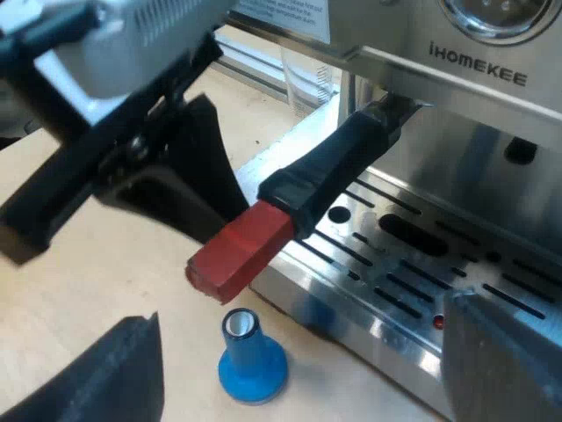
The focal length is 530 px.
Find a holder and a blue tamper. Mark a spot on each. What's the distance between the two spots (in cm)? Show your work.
Holder: at (338, 163), depth ≈ 25.0 cm
Blue tamper: at (250, 356), depth ≈ 35.2 cm
Gap in the image plane ≈ 12.6 cm
Depth gap = 35.2 - 25.0 = 10.2 cm
Total distance = √(gap in the image plane² + depth gap²) = √(12.6² + 10.2²) = 16.2 cm
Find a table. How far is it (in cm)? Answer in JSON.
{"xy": [105, 281], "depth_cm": 46.5}
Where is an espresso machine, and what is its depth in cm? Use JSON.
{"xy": [474, 176], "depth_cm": 38.2}
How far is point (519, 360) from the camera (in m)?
0.082
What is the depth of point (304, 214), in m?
0.235
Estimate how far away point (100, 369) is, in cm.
8.4
